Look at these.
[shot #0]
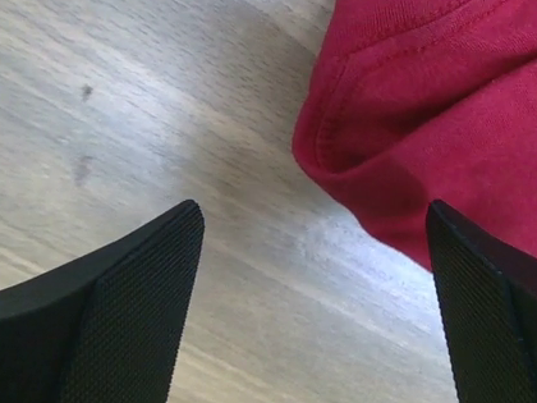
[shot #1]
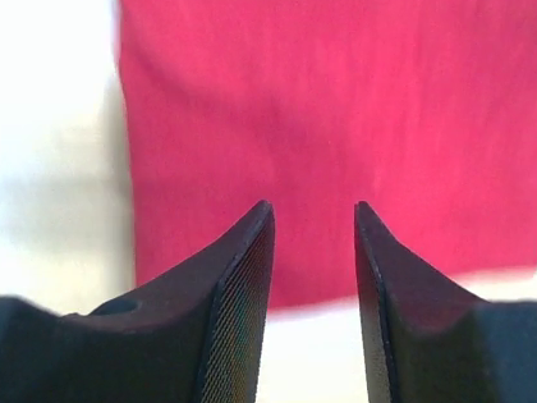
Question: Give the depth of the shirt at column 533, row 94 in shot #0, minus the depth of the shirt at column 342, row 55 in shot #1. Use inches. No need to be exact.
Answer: -4

